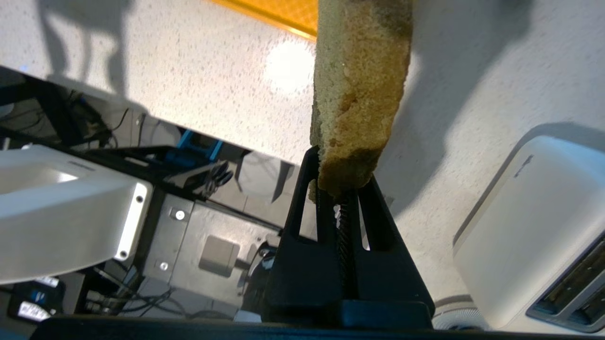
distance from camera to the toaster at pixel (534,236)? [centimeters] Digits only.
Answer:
32.4
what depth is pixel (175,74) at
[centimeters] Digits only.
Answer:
43.3
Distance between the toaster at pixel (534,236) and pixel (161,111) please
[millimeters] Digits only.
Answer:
506
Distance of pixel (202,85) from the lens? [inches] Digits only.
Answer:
17.1
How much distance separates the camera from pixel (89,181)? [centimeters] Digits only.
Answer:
39.9
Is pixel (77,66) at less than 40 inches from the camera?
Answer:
yes
